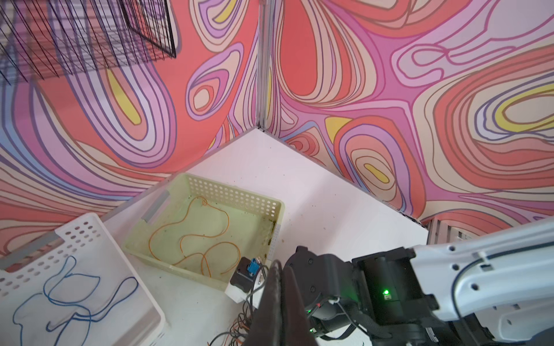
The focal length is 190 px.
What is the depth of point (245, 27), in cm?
61.3
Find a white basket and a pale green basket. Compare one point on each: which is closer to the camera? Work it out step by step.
White basket: at (131, 325), depth ≈ 36.5 cm
Pale green basket: at (254, 212), depth ≈ 54.4 cm
Depths: 36.5 < 54.4
Closer: white basket
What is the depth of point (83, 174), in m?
0.45
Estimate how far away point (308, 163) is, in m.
0.73
